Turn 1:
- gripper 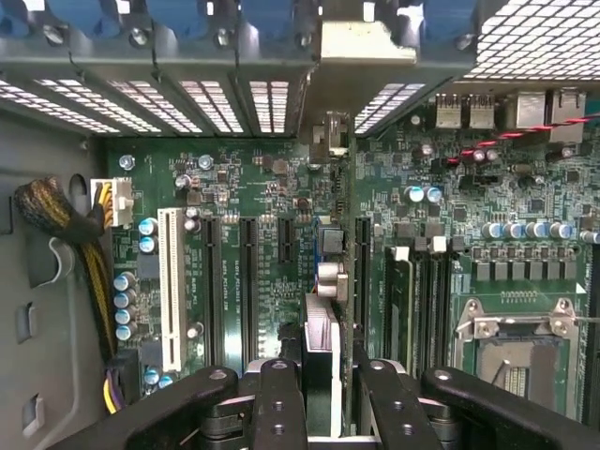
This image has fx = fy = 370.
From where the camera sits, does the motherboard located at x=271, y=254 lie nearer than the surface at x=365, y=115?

no

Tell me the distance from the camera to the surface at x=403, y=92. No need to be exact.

12 centimeters

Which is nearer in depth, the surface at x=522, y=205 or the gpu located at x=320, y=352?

the gpu located at x=320, y=352

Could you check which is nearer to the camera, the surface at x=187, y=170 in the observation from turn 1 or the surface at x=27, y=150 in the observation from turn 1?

the surface at x=27, y=150 in the observation from turn 1

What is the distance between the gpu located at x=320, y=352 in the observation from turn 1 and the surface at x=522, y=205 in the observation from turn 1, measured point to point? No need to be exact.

16 centimeters

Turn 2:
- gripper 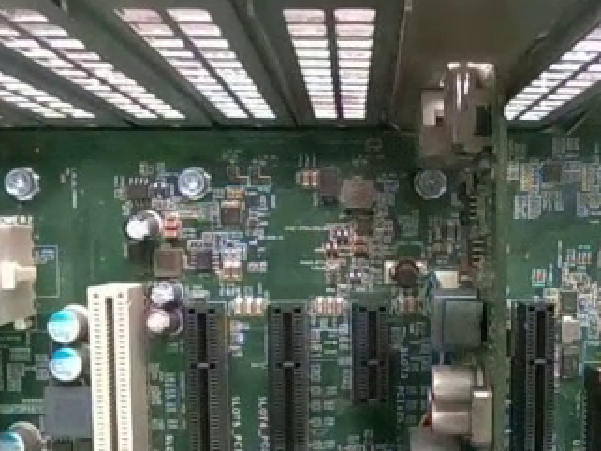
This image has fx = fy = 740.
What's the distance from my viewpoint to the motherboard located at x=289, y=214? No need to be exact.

19 centimeters

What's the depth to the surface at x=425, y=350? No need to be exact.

18 centimeters

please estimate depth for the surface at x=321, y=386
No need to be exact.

18 centimeters

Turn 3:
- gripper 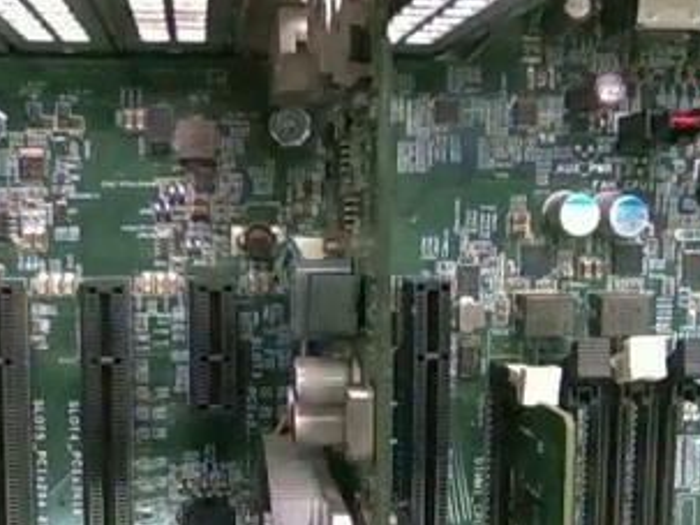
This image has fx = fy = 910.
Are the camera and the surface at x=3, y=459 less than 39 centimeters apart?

yes

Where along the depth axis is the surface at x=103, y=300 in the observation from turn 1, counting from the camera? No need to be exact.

19 centimeters

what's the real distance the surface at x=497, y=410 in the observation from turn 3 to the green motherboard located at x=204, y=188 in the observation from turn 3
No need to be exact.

7 centimeters

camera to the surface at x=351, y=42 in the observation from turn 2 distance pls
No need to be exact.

11 centimeters

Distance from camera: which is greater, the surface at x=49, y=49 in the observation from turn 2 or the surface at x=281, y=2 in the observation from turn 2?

the surface at x=49, y=49 in the observation from turn 2

